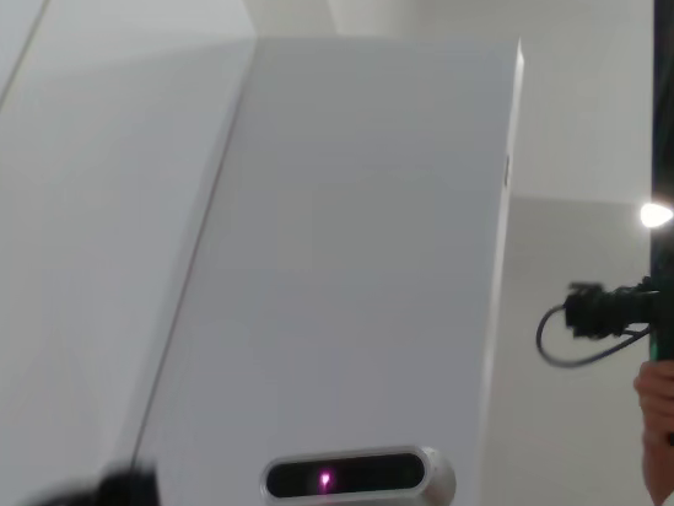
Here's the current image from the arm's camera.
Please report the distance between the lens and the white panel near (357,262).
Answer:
approx. 0.923 metres
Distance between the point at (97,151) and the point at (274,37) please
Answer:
approx. 0.460 metres
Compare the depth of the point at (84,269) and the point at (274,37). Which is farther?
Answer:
the point at (274,37)
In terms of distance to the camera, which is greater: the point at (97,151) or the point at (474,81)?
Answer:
the point at (474,81)
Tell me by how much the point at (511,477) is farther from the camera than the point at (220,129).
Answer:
approx. 0.640 metres
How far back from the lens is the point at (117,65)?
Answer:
approx. 0.773 metres
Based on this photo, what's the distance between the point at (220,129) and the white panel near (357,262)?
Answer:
approx. 0.285 metres
